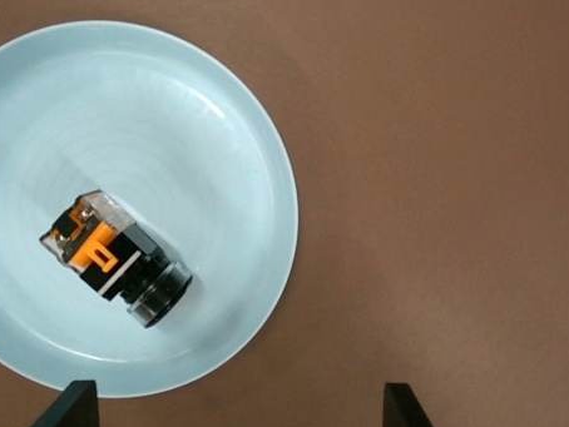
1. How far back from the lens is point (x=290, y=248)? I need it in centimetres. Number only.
24.3
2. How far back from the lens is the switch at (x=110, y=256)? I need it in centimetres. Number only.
21.9
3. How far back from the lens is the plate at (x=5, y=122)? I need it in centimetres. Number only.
23.8
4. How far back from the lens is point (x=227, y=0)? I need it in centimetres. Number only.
24.3
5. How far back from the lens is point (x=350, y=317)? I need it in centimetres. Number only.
26.8
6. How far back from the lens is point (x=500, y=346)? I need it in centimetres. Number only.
27.7
